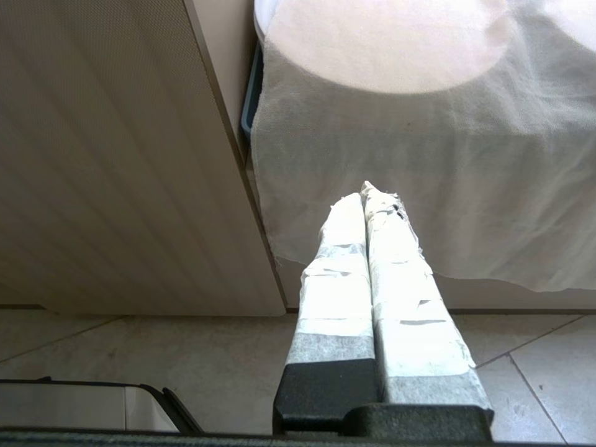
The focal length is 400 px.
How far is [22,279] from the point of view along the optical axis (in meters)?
0.59

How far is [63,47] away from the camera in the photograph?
0.829ft

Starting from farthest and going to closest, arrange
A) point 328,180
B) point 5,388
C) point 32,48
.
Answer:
1. point 5,388
2. point 328,180
3. point 32,48

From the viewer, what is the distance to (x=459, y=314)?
0.68 meters

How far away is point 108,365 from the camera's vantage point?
0.70m

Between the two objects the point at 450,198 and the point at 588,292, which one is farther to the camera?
the point at 588,292

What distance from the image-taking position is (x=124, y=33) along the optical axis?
24.2 cm

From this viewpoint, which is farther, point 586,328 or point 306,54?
point 586,328

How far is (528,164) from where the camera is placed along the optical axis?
331mm

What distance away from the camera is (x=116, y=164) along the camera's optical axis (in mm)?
354

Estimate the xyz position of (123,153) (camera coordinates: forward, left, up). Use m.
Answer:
(0.340, 0.144, 0.058)

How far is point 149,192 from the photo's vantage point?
0.39 metres

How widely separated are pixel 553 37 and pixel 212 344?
65.0 centimetres

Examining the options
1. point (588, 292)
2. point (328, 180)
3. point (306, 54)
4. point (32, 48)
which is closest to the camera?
point (32, 48)

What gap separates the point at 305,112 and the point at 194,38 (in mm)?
107

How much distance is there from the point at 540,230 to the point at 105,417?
0.51 meters

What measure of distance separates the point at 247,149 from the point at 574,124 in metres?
0.28

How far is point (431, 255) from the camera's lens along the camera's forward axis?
46.5 cm

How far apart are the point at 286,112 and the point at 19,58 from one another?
17.9cm

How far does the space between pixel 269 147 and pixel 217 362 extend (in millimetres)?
467

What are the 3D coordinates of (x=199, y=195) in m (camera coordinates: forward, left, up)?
(0.386, 0.093, 0.027)

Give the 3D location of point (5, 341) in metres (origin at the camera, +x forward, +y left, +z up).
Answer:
(0.749, 0.525, -0.213)

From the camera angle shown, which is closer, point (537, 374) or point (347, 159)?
point (347, 159)
